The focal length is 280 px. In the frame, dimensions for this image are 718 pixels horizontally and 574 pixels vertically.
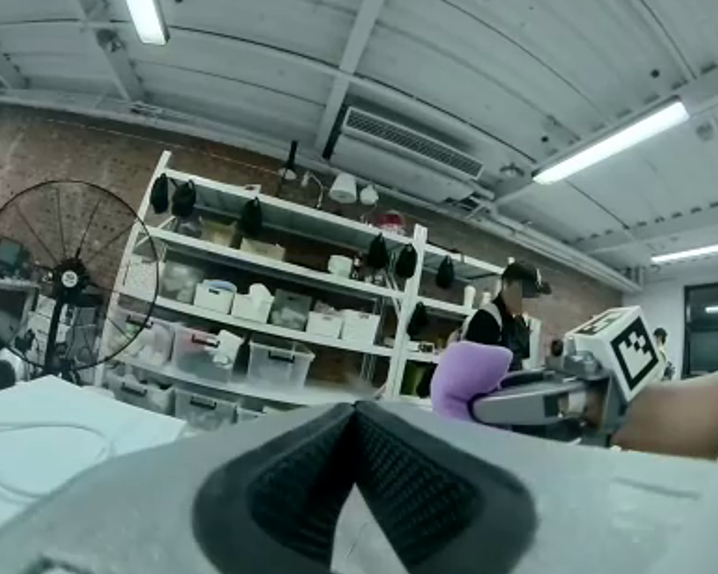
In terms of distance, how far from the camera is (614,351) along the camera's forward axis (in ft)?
0.65

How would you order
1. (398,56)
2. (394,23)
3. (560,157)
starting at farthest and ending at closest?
(560,157)
(398,56)
(394,23)

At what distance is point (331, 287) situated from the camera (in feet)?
7.50

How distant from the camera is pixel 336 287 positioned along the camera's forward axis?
2.21 metres

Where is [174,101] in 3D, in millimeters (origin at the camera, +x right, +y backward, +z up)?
(-1851, -2173, 1832)

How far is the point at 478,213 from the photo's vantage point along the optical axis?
2.82m

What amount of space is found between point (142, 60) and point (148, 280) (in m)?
1.96

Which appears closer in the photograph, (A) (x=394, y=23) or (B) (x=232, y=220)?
(A) (x=394, y=23)

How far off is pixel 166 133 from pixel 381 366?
2.97 m

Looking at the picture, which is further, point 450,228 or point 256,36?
point 450,228

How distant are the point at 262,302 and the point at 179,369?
66.6 cm

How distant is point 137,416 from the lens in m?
0.39

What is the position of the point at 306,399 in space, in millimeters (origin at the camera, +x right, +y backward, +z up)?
(-339, -1775, -742)

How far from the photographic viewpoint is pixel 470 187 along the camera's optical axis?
2418 millimetres

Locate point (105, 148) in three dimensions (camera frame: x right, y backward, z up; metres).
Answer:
(-2.389, -1.921, 1.270)

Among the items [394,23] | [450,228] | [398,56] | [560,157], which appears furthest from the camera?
[450,228]

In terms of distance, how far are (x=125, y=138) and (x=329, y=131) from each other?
77.27 inches

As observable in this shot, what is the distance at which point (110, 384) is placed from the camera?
1.37 metres

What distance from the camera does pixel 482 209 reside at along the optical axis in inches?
108.10

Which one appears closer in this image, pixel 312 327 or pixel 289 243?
pixel 312 327

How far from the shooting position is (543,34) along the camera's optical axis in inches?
41.58

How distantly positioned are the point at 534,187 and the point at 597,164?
2.035 feet

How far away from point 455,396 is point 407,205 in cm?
272.6
